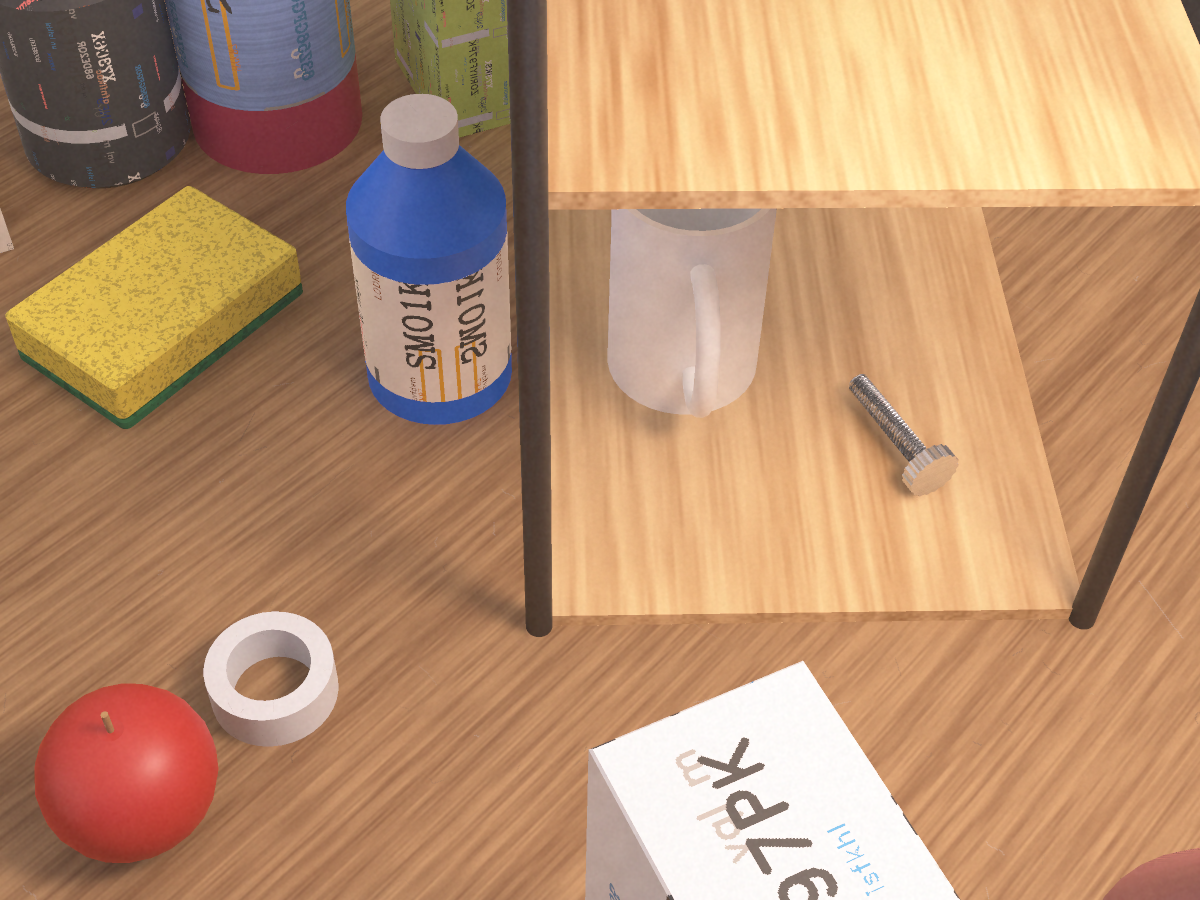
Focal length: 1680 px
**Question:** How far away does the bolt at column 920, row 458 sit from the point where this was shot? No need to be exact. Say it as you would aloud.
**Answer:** seventy centimetres

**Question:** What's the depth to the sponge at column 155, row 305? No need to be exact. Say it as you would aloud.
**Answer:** seventy-five centimetres

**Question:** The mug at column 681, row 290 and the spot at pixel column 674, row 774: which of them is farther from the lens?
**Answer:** the mug at column 681, row 290

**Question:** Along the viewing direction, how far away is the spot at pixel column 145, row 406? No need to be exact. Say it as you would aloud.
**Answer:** seventy-four centimetres

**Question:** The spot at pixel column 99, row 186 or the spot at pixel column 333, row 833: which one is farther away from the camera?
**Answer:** the spot at pixel column 99, row 186

